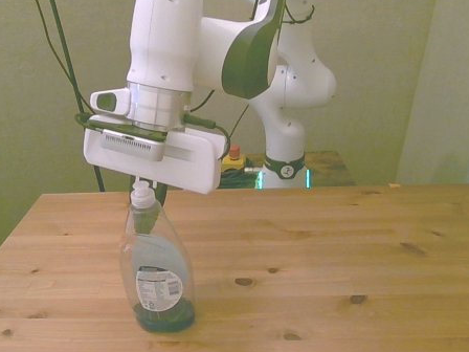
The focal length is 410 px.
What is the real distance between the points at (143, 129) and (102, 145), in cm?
7.5
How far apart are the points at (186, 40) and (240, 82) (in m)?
0.092
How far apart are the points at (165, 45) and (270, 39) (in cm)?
14.7
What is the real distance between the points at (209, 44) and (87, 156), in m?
0.230
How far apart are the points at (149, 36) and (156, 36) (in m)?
0.009
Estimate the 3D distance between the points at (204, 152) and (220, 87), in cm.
11.2
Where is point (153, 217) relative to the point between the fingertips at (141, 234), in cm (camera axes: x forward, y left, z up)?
-1.4, -2.0, 2.5
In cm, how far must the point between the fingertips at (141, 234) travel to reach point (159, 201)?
6.0
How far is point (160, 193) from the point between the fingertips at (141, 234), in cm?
7.5
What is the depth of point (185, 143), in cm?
53.3
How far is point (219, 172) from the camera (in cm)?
55.8
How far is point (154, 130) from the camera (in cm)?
53.2
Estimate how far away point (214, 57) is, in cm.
54.6
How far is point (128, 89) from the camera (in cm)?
51.6
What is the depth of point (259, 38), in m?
0.532
